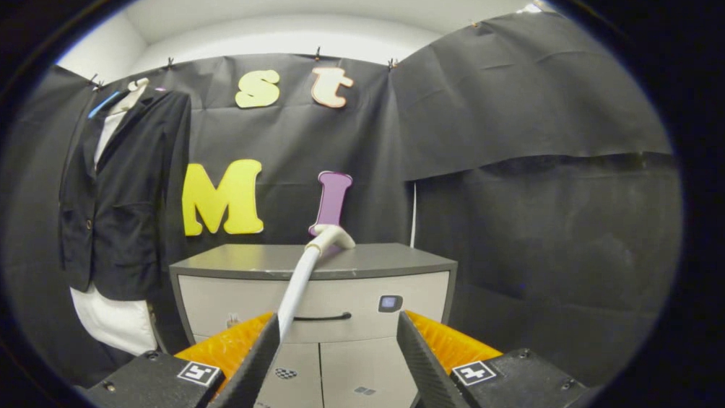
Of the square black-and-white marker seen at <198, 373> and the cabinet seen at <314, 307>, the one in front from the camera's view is the square black-and-white marker.
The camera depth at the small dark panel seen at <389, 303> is thirty-eight centimetres.
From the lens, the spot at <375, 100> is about one hundred two centimetres away.
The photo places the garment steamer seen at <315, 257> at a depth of thirty-seven centimetres.
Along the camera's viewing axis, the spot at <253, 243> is eighty centimetres out.
